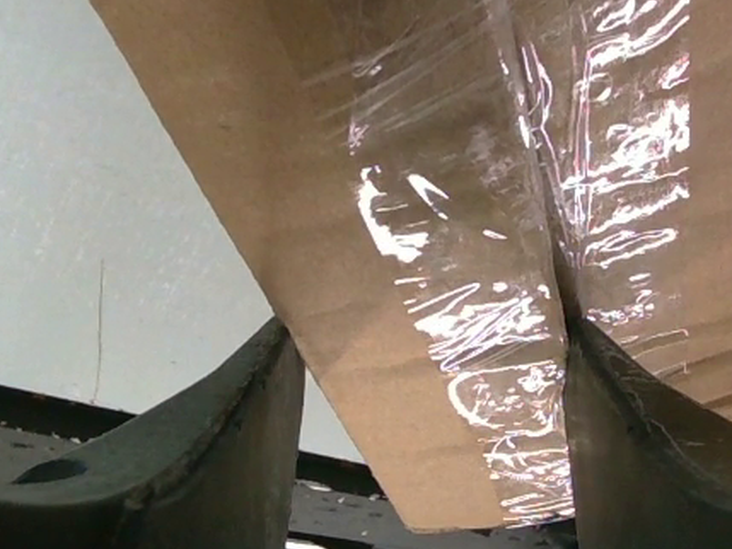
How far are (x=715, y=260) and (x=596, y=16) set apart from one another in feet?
0.193

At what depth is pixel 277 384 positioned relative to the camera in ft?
0.394

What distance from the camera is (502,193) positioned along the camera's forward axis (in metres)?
0.117

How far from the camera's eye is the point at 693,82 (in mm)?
109

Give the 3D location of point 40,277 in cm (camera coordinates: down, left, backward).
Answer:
(0.0, 11.1, -26.5)

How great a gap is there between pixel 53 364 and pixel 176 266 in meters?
0.066

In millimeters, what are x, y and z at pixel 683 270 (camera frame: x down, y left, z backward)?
(-1, -61, -135)

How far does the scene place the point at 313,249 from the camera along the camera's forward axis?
12.4cm

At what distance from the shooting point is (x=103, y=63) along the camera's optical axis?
0.715ft

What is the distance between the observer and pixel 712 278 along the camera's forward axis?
5.42 inches

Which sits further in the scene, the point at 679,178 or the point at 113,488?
the point at 679,178

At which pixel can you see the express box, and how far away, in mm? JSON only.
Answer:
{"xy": [454, 89], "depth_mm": 105}

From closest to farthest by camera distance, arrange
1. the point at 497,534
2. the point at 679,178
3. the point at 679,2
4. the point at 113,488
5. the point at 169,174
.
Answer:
the point at 113,488 < the point at 679,2 < the point at 679,178 < the point at 169,174 < the point at 497,534

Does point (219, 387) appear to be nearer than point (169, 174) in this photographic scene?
Yes

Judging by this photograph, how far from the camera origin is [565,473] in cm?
16.8

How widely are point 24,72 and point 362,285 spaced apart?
0.466ft

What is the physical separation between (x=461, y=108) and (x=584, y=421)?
58 mm

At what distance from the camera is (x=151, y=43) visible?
100 mm
